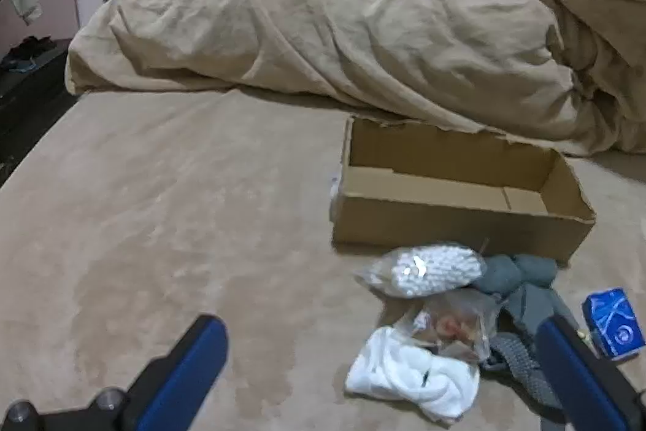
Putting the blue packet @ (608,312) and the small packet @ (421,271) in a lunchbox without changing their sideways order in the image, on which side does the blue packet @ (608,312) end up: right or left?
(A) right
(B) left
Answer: A
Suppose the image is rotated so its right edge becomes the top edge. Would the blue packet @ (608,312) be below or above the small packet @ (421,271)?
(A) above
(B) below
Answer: A
